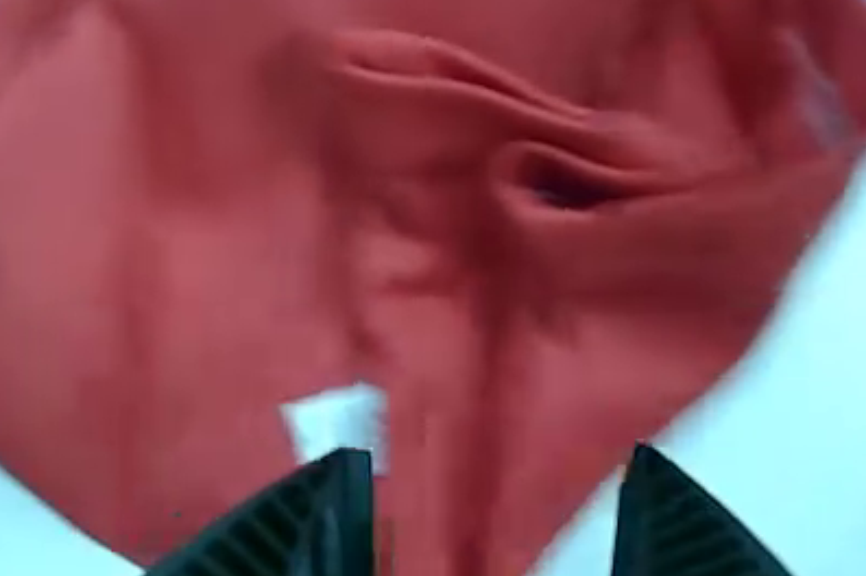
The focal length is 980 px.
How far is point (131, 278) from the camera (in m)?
0.194
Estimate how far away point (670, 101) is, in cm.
18.1
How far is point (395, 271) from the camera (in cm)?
19.5
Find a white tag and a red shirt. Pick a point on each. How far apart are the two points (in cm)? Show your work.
White tag: at (341, 417), depth ≈ 20.6 cm
Red shirt: at (476, 118), depth ≈ 17.8 cm
Offset across the image ≈ 6.2 cm
Depth offset = 20.6 - 17.8 = 2.8 cm
Distance = sqrt(offset across the image^2 + depth offset^2) = sqrt(6.2^2 + 2.8^2) = 6.8 cm
